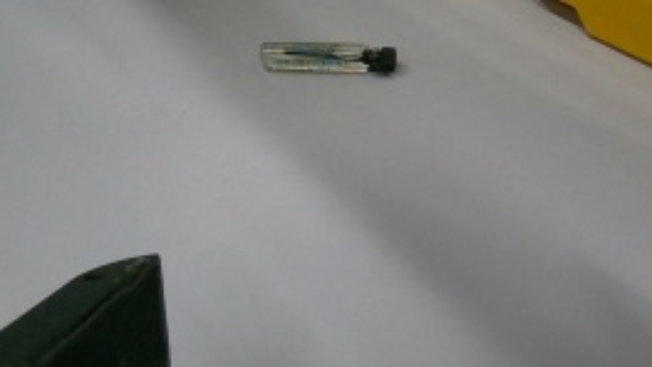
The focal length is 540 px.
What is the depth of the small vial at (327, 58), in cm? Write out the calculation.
True size ≈ 5.3 cm
Opposite edges: (261, 58), (395, 58)
Size in the image = 395 - 261 = 134 px
Distance = focal length · true size / size in the image = 540 · 5.3 / 134 = 21.4 cm
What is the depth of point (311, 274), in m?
0.154
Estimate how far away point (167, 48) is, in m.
0.228
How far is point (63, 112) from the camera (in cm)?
20.8
